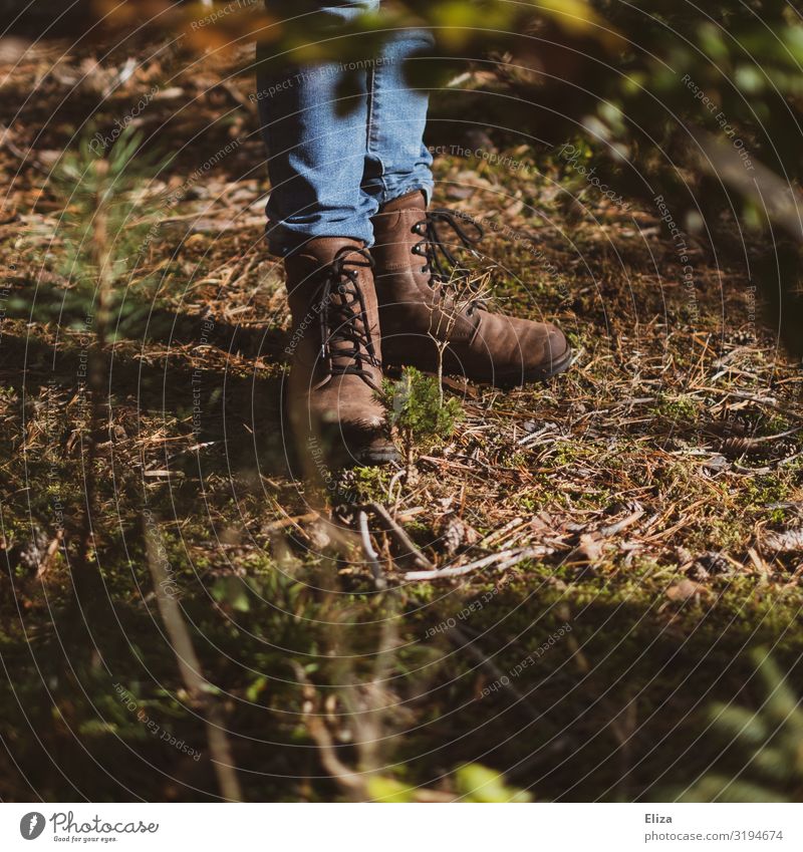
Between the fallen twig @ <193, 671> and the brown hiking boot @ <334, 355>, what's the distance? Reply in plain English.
Best guess: 0.361 m.
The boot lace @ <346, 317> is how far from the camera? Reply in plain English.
It's 1.180 m away.
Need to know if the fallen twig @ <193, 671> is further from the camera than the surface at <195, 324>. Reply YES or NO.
NO
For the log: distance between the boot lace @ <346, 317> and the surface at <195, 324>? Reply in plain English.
My estimate is 0.226 m.
